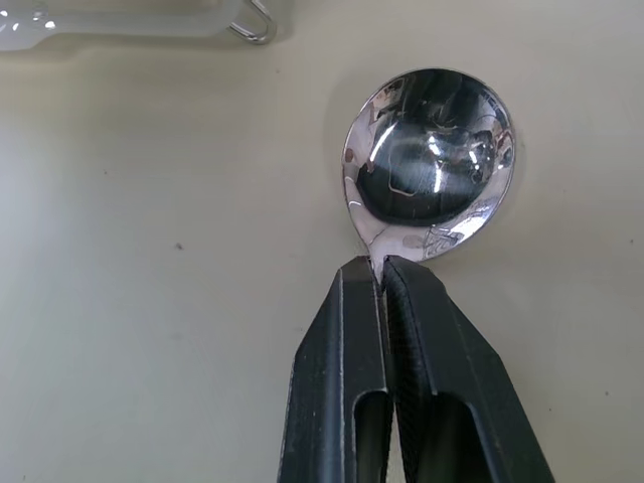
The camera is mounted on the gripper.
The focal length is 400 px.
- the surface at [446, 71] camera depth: 4.0 inches
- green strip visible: N
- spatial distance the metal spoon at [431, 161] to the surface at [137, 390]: 4.0 inches
